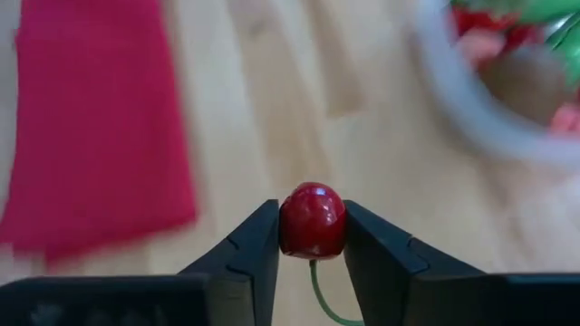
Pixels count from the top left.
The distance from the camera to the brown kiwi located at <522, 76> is 0.168 m.
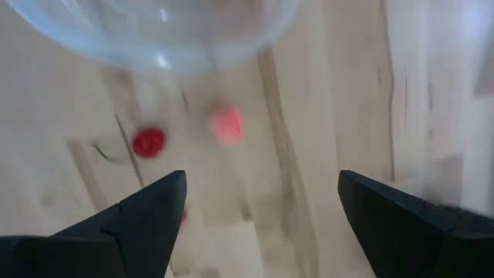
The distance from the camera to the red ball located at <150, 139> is 0.187 m.
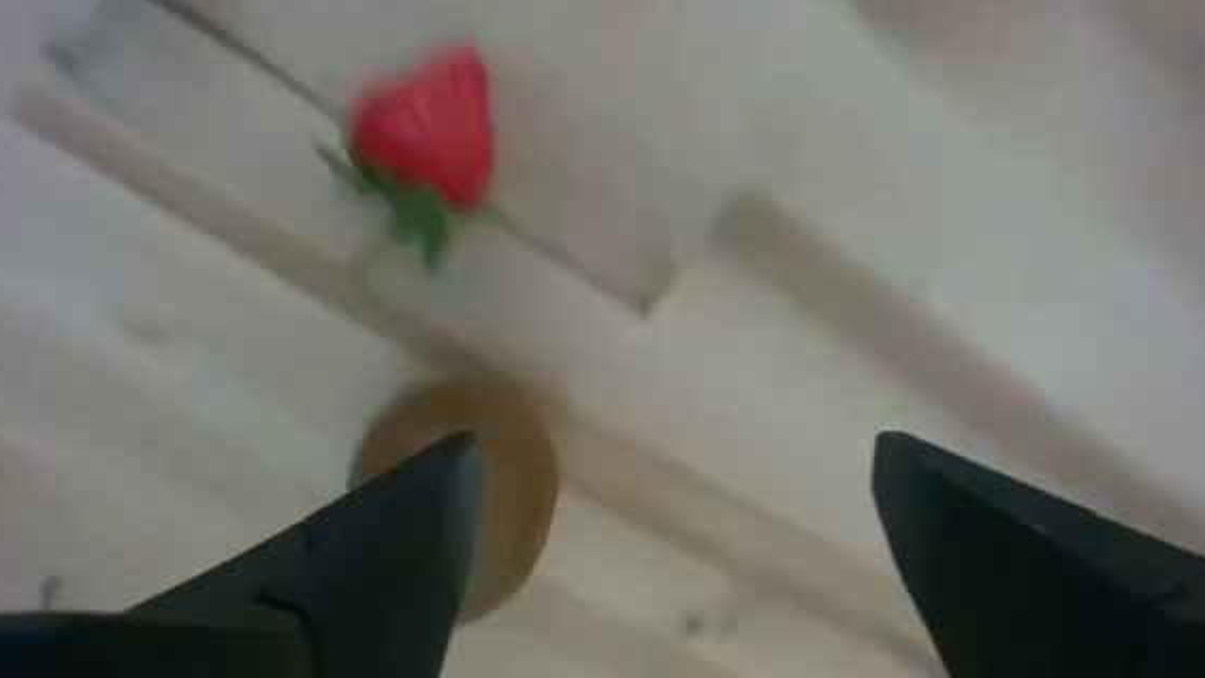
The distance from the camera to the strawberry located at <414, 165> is 0.145 m.
